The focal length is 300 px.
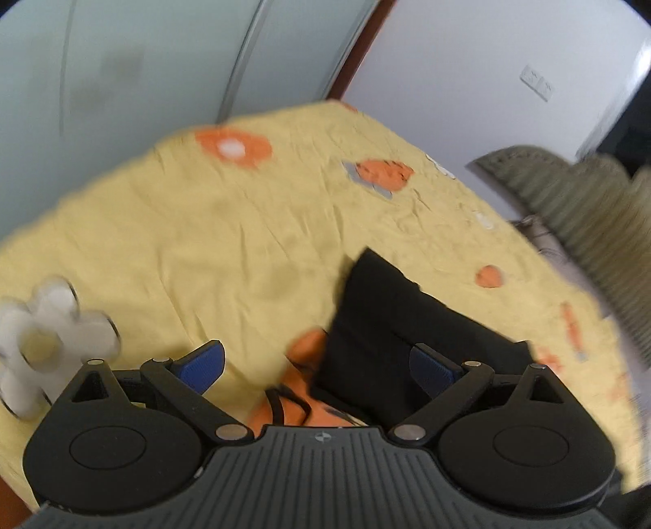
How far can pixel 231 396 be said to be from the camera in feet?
0.628

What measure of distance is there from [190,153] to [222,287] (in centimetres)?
18.3

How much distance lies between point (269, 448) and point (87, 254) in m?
0.234

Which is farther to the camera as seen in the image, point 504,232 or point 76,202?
point 504,232

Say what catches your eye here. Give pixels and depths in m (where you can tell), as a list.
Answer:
- yellow bedsheet (224, 252): 0.257 m
- socket (533, 81): 0.924 m
- olive ribbed cushion (590, 204)

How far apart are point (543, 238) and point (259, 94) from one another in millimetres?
1246

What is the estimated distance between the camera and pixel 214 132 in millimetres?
352

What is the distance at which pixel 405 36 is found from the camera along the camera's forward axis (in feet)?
3.462

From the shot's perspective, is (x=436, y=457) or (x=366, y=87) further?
(x=366, y=87)

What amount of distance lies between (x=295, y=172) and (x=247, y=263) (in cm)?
17.8

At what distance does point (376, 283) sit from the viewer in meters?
0.317

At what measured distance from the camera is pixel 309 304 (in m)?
0.267

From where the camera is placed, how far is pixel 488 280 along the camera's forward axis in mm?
461

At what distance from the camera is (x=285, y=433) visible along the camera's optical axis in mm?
64

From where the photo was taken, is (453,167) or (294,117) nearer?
(294,117)

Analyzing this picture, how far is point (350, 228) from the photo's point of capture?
36.5 cm

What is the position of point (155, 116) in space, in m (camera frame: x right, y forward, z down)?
(-0.356, 0.518, -0.342)

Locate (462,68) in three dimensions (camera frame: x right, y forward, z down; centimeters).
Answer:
(63.2, 104.6, -94.6)
